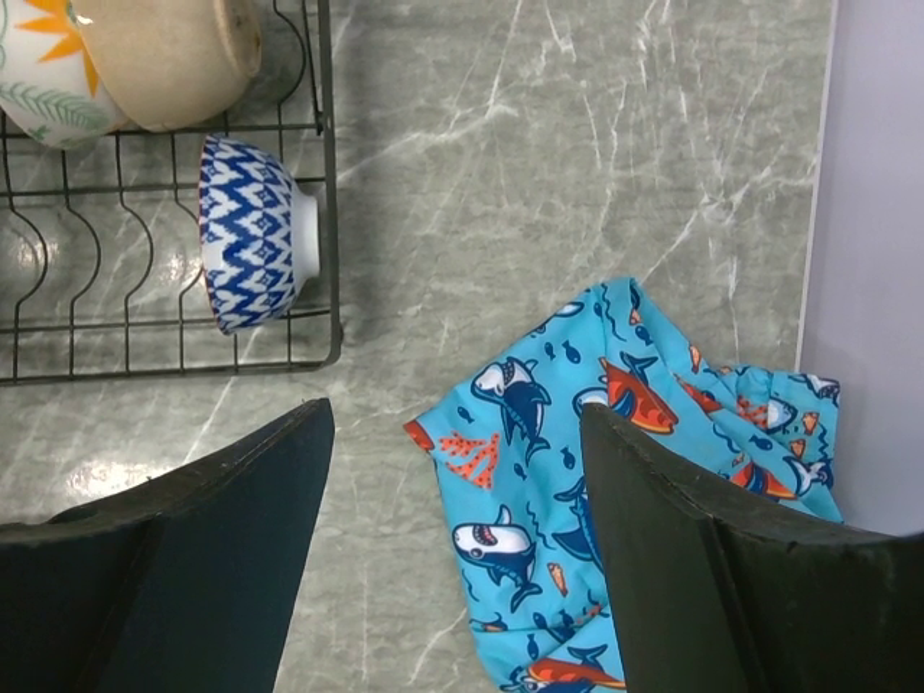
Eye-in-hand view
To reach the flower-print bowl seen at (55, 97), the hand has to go left.
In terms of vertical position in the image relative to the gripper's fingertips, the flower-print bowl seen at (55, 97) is further up.
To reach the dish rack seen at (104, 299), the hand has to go left.
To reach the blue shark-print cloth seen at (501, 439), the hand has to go right.
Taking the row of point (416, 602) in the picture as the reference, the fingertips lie above it.
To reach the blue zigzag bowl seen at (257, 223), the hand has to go left.
